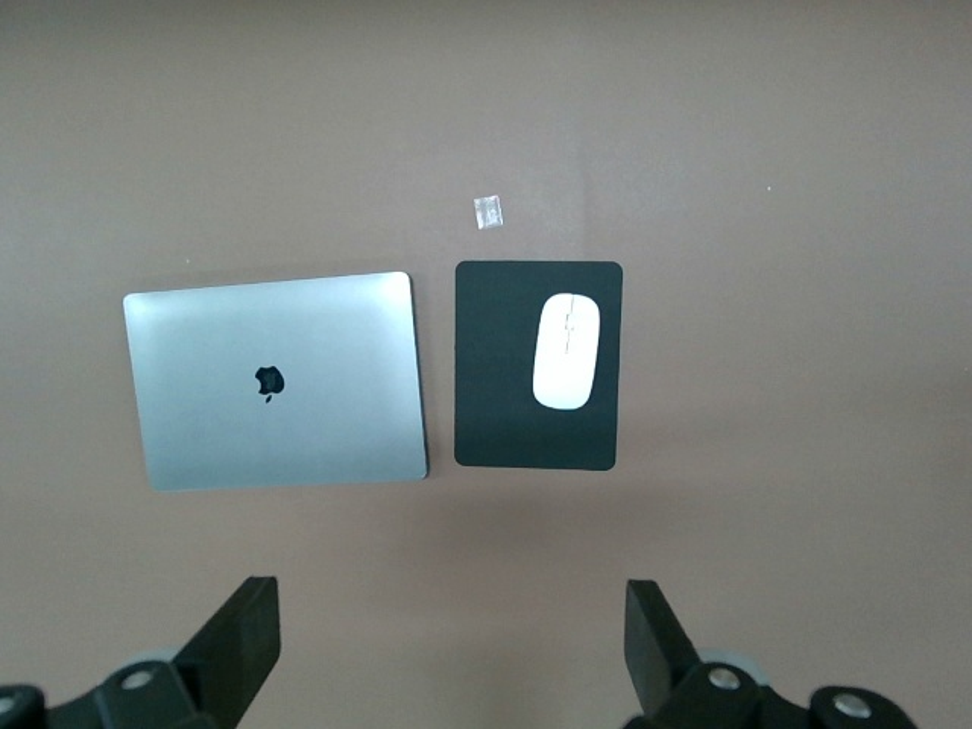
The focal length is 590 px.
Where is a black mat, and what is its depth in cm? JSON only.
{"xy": [494, 410], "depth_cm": 60.0}
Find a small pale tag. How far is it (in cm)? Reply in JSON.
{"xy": [488, 211], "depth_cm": 57.7}
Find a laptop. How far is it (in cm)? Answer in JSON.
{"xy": [274, 380], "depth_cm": 60.5}
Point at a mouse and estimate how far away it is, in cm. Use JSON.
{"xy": [567, 350], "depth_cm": 58.6}
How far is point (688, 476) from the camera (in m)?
0.592
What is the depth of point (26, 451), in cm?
65.2
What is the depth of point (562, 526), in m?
0.609
